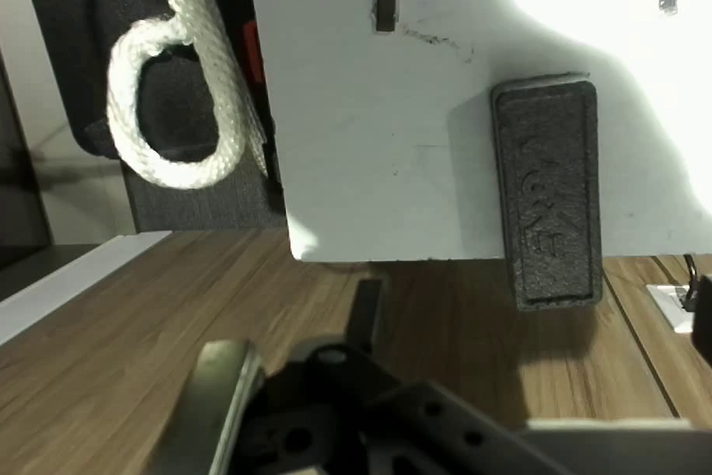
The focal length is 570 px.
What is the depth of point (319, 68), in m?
0.31
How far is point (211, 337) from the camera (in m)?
0.85
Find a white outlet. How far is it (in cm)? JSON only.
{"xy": [671, 305], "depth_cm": 85.3}
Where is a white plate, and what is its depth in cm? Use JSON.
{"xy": [379, 152], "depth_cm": 32.6}
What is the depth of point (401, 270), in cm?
105.9
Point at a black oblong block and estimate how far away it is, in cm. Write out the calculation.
Location: (547, 192)
Edge pixels: (541, 76), (557, 307)
Size in pixels = sqrt((557 - 541)**2 + (307 - 76)**2) = 232 px
Actual size ~ 12.9 cm
Depth = focal length * actual size / size in pixels = 570 * 12.9 / 232 = 31.7 cm
